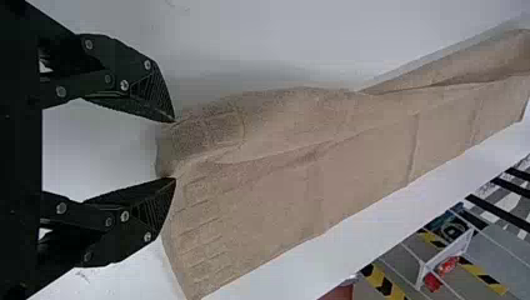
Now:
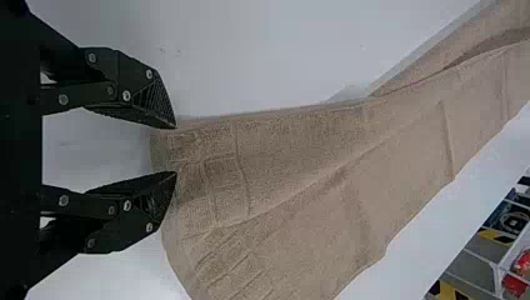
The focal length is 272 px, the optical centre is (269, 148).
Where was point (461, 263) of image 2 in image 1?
[396, 255]
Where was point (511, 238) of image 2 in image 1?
[444, 244]
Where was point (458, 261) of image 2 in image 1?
[393, 253]
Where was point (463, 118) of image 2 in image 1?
[433, 133]
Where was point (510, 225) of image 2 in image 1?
[448, 233]
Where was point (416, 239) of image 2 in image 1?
[359, 226]
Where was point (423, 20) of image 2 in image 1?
[427, 34]
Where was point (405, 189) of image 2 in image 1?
[362, 182]
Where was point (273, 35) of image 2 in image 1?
[281, 11]
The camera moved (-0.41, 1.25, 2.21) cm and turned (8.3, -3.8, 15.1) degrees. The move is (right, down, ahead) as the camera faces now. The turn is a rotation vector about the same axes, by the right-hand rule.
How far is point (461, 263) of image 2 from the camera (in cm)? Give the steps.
Same point in image 1: (396, 255)
Lens distortion: small
Without the rotation = (396, 255) rotated by (-8.3, 3.8, -15.1) degrees = (459, 264)
Parallax in x = 459 - 461 = -2 px, too small to triangulate
Estimated depth ≈ 199.7 cm
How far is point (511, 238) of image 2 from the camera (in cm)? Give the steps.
Same point in image 1: (444, 244)
Lens distortion: small
Without the rotation = (444, 244) rotated by (-8.3, 3.8, -15.1) degrees = (508, 239)
Parallax in x = 508 - 511 = -3 px, too small to triangulate
Estimated depth ≈ 201.7 cm
